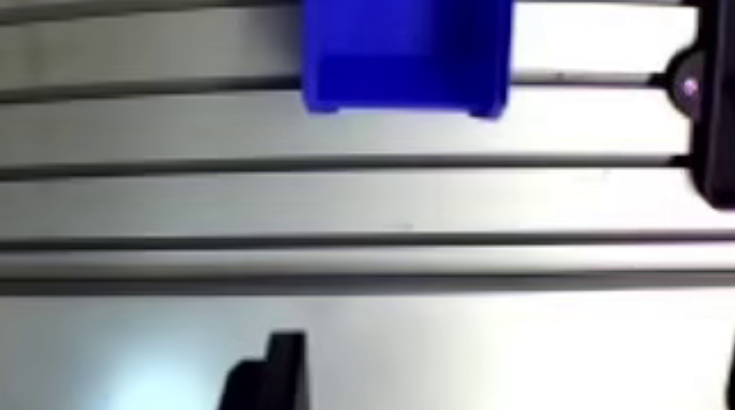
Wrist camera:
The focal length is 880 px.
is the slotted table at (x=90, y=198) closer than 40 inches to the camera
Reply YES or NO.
YES
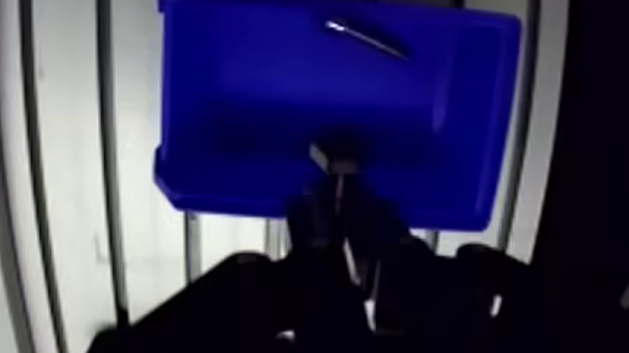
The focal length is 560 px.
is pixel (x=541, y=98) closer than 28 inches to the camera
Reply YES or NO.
YES
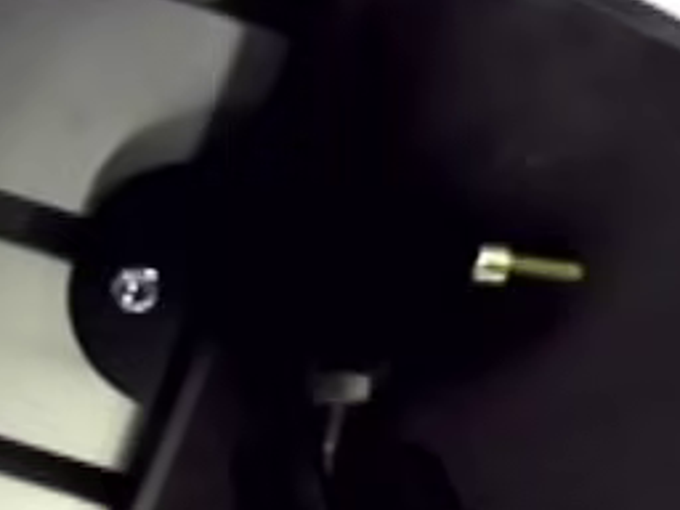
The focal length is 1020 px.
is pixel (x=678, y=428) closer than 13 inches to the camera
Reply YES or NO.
YES
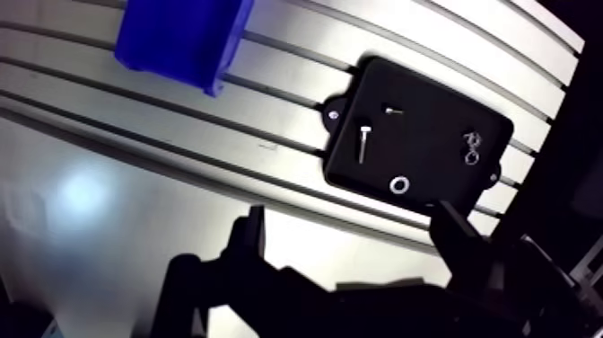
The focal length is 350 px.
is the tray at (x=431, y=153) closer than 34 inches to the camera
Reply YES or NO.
YES
